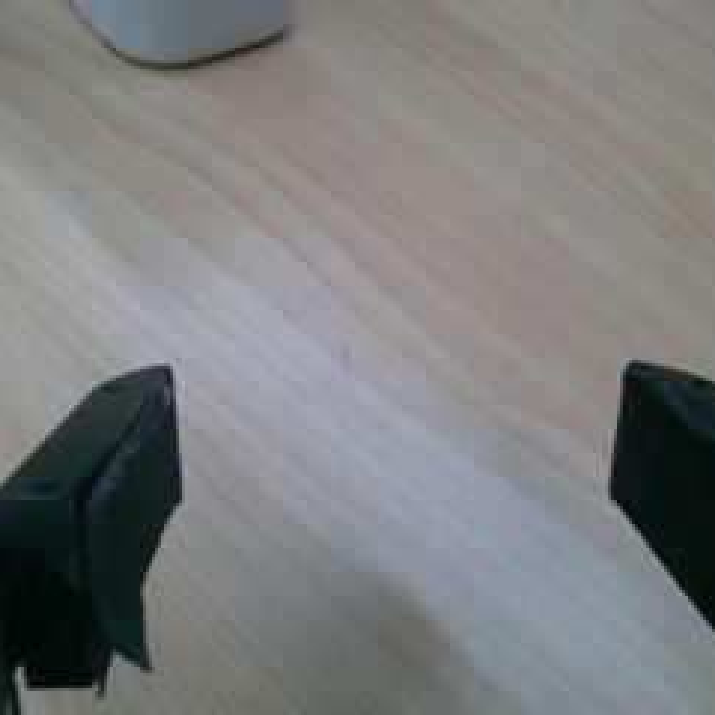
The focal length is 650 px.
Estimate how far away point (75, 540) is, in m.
0.064
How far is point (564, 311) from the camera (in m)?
0.185
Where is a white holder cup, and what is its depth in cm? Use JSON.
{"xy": [156, 40], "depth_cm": 19.4}
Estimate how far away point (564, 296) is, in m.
0.188
